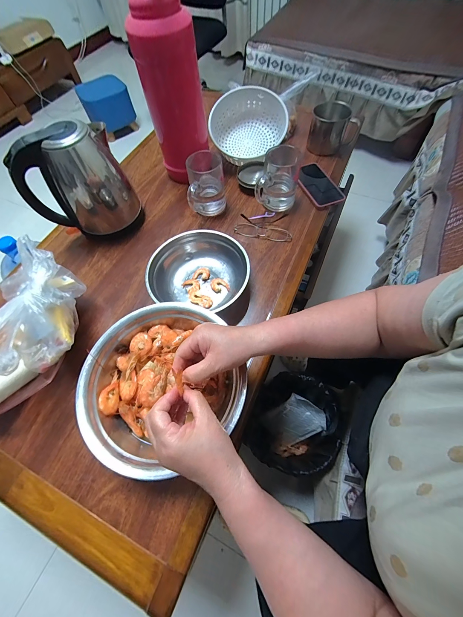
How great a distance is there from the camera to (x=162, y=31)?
1.518 ft

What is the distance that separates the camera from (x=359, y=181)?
50.40 inches

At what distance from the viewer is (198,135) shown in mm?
643

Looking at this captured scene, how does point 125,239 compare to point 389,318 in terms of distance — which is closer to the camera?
point 389,318

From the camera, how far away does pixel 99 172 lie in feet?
1.705

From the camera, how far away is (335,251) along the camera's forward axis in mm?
1177

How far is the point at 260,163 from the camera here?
2.142ft

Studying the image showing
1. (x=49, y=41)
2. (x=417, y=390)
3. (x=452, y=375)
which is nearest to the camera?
(x=452, y=375)

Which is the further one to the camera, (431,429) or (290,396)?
(290,396)

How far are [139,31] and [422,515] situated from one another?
0.806m

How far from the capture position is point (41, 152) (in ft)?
1.489

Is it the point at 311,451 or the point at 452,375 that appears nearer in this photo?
the point at 452,375

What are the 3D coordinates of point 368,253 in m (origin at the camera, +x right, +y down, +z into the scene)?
(0.627, -0.252, 1.142)

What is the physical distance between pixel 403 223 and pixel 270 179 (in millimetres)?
722

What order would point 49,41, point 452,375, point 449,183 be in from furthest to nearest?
point 49,41
point 449,183
point 452,375

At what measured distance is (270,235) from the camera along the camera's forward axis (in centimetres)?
58.5

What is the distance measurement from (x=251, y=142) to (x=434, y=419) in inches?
30.40

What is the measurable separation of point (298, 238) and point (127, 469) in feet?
1.759

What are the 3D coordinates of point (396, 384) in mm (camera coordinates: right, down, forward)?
(201, 93, 304)

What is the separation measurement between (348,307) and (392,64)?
5.171 feet

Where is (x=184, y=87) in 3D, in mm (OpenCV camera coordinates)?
(-103, -486, 547)

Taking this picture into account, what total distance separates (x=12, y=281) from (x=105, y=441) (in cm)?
35.3

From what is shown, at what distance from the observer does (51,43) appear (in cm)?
175.7
